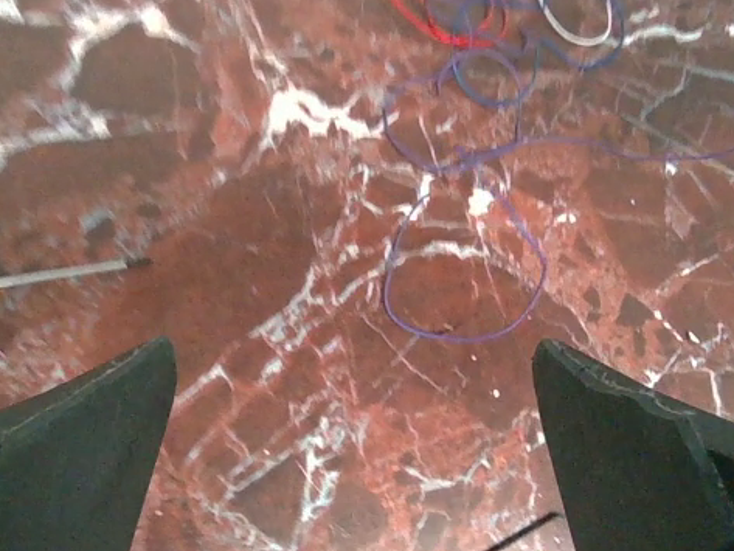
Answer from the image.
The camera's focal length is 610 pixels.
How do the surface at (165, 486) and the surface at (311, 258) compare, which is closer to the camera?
surface at (165, 486)

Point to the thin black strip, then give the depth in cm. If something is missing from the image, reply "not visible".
(502, 545), 33.7 centimetres

